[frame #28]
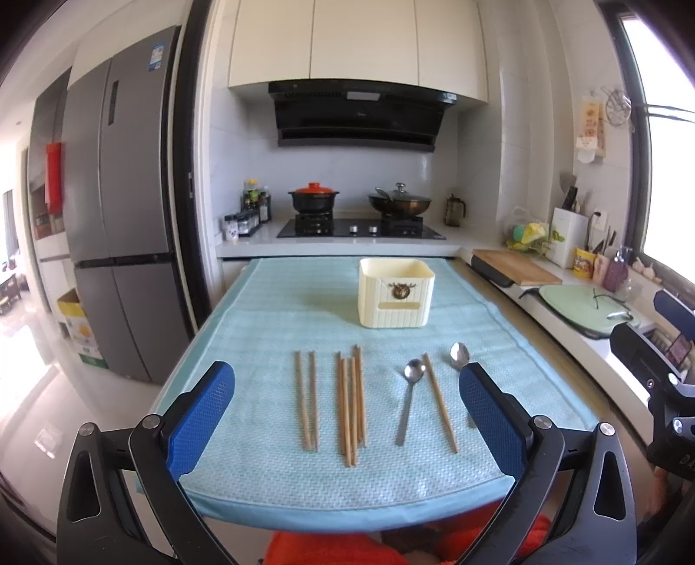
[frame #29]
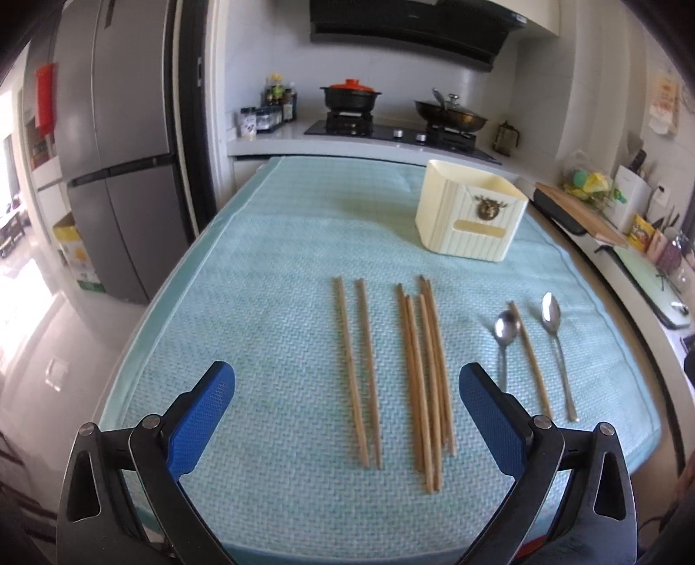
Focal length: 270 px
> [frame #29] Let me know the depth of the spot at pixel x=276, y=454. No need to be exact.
Roughly 18 centimeters.
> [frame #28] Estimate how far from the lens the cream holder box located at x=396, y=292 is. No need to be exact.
Maybe 57 centimeters.
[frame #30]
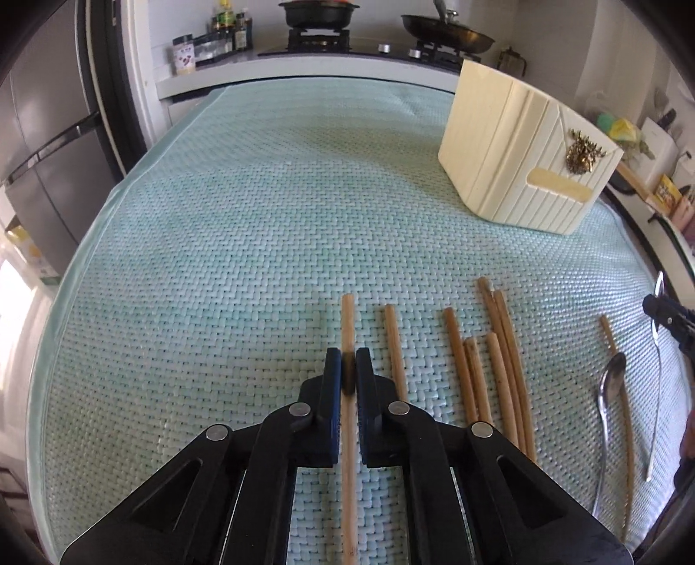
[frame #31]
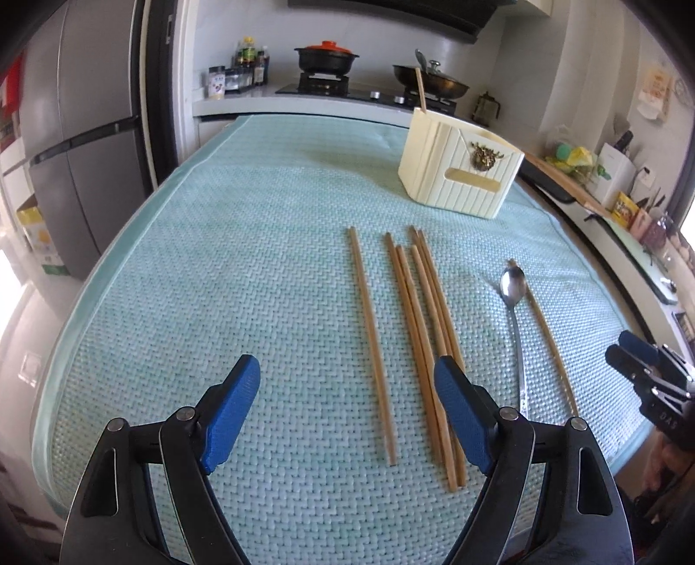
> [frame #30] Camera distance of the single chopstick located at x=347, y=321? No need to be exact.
Somewhere near 14 centimeters.
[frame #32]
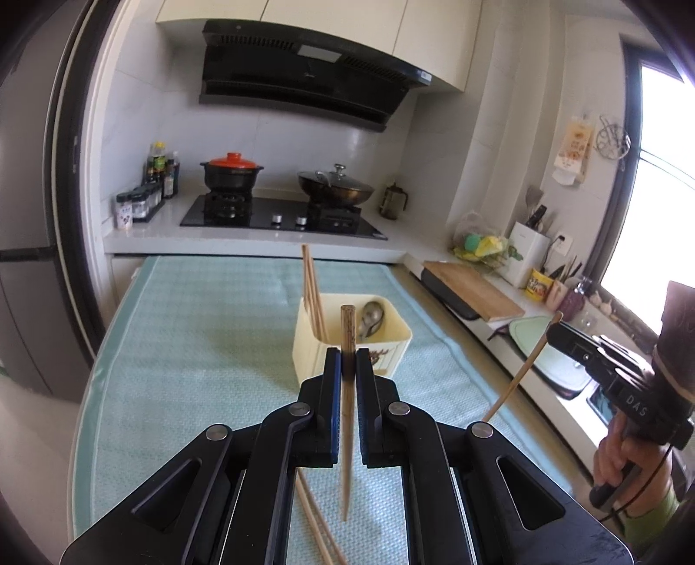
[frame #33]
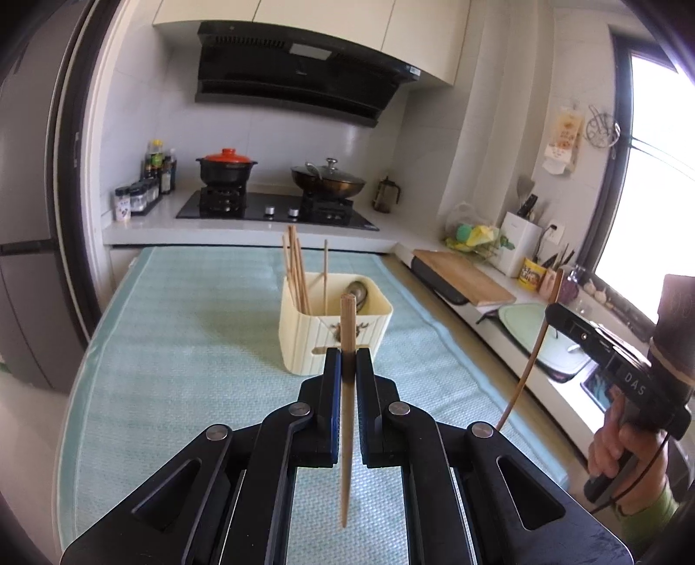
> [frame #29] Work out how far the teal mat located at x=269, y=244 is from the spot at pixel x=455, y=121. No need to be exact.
Around 89 centimeters, point to point.
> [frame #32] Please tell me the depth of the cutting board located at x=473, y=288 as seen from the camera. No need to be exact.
It's roughly 75 centimeters from the lens.
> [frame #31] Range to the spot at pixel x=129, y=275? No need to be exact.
20 centimeters, roughly.
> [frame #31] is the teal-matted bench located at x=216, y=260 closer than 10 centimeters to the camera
no
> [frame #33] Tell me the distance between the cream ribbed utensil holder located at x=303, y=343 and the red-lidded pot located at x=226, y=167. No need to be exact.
Looks like 77 centimeters.
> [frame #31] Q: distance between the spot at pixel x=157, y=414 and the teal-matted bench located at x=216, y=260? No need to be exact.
That's roughly 15 centimeters.
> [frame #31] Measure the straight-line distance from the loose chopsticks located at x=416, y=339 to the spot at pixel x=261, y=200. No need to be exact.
They're about 24 centimeters apart.
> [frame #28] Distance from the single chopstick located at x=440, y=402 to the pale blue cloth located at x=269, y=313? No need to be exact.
They're about 45 centimeters apart.
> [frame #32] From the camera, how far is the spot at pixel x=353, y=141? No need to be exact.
Its depth is about 122 centimeters.
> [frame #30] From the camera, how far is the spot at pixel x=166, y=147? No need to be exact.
27 centimeters, roughly.
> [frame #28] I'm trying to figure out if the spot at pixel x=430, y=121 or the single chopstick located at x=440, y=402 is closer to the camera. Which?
That would be the single chopstick located at x=440, y=402.
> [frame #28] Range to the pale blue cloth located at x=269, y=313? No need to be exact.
Somewhere near 65 centimeters.
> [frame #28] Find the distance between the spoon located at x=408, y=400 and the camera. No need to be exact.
I'd estimate 40 centimeters.
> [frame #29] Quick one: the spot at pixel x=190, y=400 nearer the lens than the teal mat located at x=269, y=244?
yes
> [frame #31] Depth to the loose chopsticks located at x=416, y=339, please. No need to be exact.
I'd estimate 20 centimeters.
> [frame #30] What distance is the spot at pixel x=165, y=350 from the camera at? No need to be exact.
Maybe 13 centimeters.
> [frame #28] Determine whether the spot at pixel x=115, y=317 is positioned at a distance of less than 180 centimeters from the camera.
yes
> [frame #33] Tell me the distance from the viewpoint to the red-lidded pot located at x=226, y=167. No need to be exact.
Around 83 centimeters.
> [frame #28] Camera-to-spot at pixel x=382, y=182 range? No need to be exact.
It's roughly 149 centimeters from the lens.
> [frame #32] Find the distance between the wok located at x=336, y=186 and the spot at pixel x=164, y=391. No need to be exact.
83 centimeters or so.
